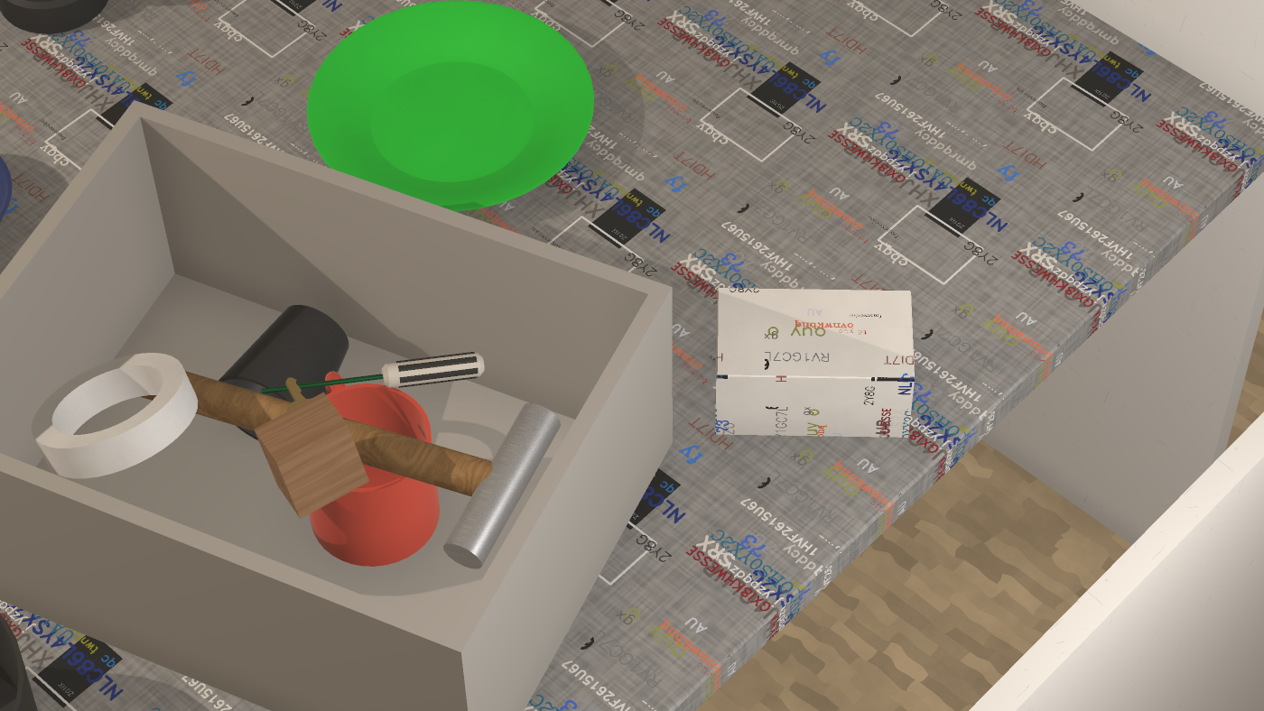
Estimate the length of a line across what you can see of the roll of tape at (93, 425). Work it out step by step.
Real size ≈ 10.3 cm
Opposite edges: (41, 452), (188, 379)
Size in the image = √((188 - 41)² + (452 - 379)²) = 164 px
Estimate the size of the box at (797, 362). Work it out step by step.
Real size ≈ 13.2 cm
Opposite edges: (716, 361), (912, 364)
Size in the image = √((912 - 716)² + (364 - 361)²) = 196 px
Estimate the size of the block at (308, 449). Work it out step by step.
Real size ≈ 6.3 cm
Opposite edges: (288, 410), (335, 499)
Size in the image = √((335 - 288)² + (499 - 410)²) = 101 px
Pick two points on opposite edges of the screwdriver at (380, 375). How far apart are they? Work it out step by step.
Real size ≈ 12.1 cm
Opposite edges: (299, 386), (483, 363)
Size in the image = √((483 - 299)² + (386 - 363)²) = 185 px
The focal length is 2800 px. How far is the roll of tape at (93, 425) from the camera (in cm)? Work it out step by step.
Distance from the camera = focal length · real size / size in the image = 2800 · 10.3 / 164 = 175.9 cm
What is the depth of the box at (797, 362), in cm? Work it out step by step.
Distance from the camera = focal length · real size / size in the image = 2800 · 13.2 / 196 = 188.6 cm
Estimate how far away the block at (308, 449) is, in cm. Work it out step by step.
Distance from the camera = focal length · real size / size in the image = 2800 · 6.3 / 101 = 174.7 cm
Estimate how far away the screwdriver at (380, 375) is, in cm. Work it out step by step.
Distance from the camera = focal length · real size / size in the image = 2800 · 12.1 / 185 = 183.1 cm
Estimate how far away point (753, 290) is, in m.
1.926
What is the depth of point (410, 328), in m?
1.945
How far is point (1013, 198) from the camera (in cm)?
206.3
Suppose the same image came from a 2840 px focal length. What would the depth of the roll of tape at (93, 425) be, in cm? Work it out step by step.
Distance from the camera = focal length · real size / size in the image = 2840 · 10.3 / 164 = 178.4 cm
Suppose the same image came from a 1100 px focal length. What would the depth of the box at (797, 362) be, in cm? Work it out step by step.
Distance from the camera = focal length · real size / size in the image = 1100 · 13.2 / 196 = 74.1 cm
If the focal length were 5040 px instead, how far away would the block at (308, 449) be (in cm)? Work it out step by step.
Distance from the camera = focal length · real size / size in the image = 5040 · 6.3 / 101 = 314.4 cm
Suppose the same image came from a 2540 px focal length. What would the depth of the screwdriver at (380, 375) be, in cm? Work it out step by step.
Distance from the camera = focal length · real size / size in the image = 2540 · 12.1 / 185 = 166.1 cm
